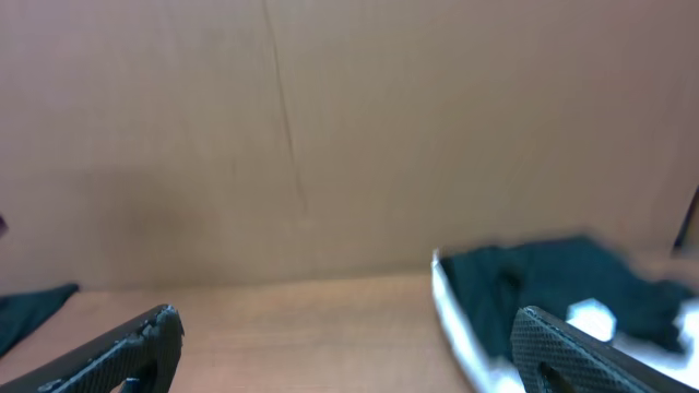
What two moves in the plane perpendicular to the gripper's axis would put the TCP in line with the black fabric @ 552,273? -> It's 259mm right and 205mm down.
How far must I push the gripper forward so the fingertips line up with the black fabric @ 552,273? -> 296mm ahead.
